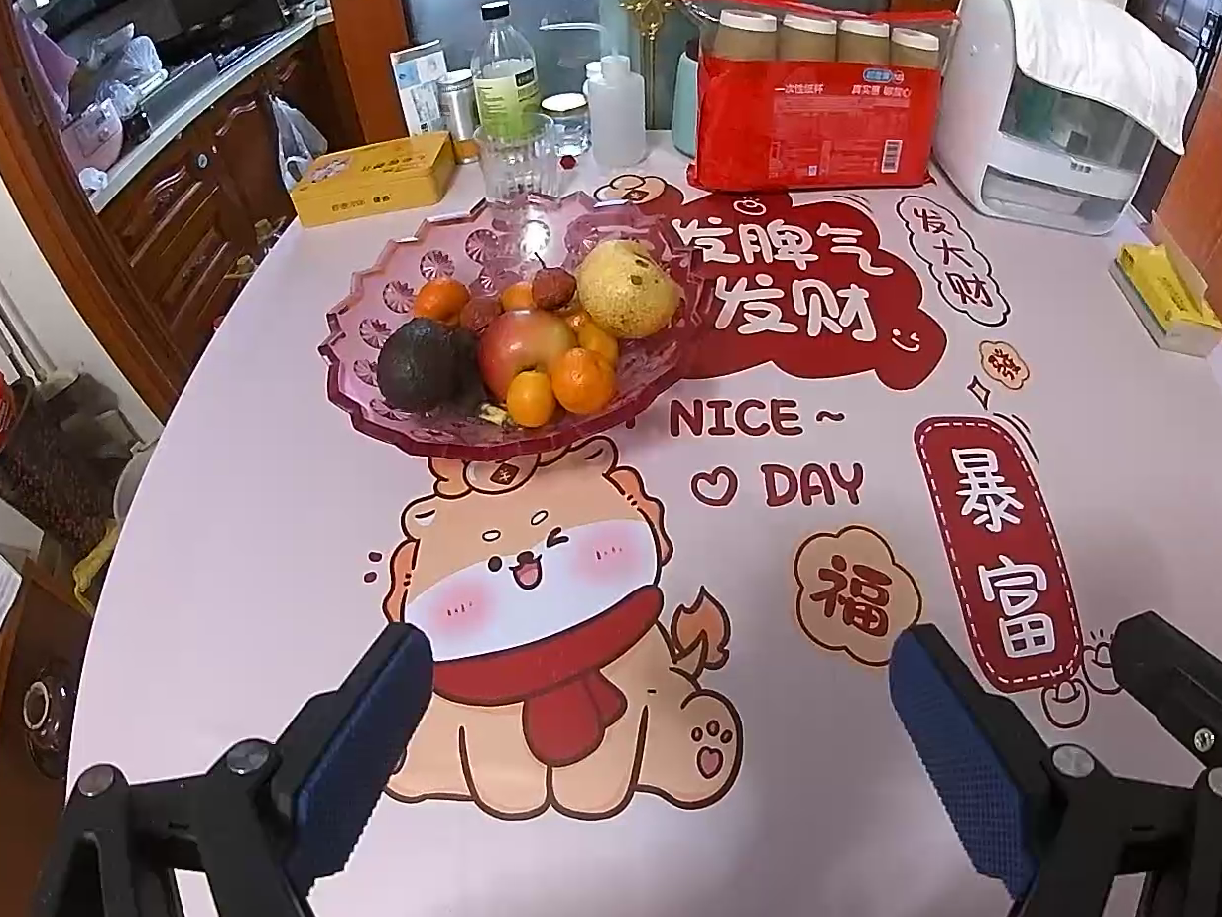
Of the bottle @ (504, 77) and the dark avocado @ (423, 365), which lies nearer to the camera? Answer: Should be the dark avocado.
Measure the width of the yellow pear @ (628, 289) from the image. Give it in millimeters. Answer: Maybe 58 mm.
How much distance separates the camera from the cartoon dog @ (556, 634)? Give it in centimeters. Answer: The cartoon dog @ (556, 634) sits about 33.7 cm away.
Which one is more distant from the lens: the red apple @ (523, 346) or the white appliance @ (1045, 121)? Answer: My answer is the white appliance.
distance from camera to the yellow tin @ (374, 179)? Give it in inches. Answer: Approximately 22.2 in.
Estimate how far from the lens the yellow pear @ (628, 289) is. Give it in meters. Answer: Close to 0.372 m.
